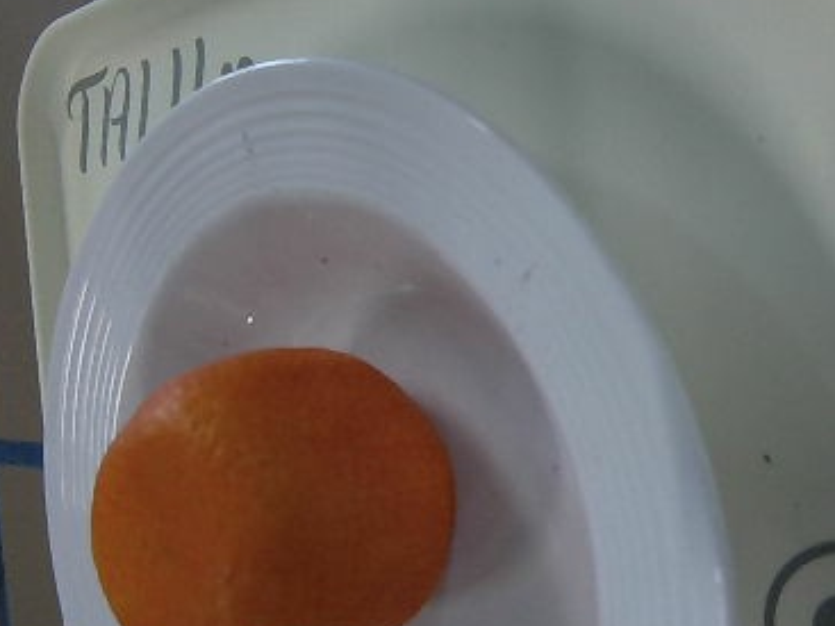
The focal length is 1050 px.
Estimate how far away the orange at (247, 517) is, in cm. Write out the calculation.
True span: about 8.0 cm
Endpoints: (95, 552), (452, 472)
Span in pixels = sqrt((452 - 95)^2 + (552 - 472)^2) = 366 px
Distance = focal length * true span / span in pixels = 1050 * 8.0 / 366 = 23.0 cm
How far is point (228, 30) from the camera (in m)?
0.313
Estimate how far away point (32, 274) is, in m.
0.370
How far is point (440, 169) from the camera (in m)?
0.213
